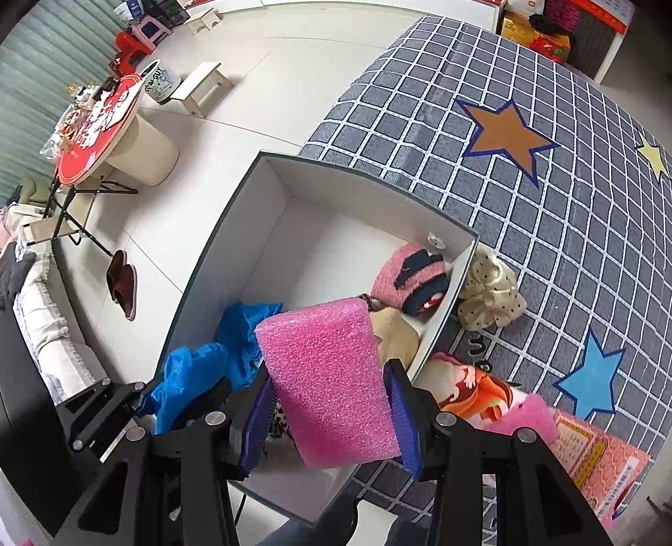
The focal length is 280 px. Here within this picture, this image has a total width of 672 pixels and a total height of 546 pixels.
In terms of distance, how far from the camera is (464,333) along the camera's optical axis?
26.0 cm

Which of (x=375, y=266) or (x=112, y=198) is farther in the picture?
(x=112, y=198)

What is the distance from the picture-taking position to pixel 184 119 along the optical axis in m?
1.240

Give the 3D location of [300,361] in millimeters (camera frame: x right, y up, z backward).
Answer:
(-13, -33, -101)

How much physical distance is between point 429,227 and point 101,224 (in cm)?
187.3

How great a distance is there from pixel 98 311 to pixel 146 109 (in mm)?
1457

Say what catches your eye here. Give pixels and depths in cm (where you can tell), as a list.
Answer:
- cream dotted scrunchie (488, 297): 21.3 cm
- pink foam block (330, 383): 10.0 cm
- red patterned packet (601, 460)
- orange cartoon pillow (479, 387): 19.0 cm

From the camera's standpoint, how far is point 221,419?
7.1cm

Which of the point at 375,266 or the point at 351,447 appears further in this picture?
the point at 375,266

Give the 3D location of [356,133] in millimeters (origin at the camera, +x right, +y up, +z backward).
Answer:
(26, 177, -321)

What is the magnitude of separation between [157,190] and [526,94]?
1481mm

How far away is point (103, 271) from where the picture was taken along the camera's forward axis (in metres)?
1.164

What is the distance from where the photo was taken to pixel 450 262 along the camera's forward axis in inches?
9.65

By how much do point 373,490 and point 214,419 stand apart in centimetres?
26.9

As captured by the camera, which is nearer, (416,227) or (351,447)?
(351,447)

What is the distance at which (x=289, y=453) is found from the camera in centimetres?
26.3

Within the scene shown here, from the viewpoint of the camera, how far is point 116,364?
3.359 feet

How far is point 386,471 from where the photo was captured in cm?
24.2
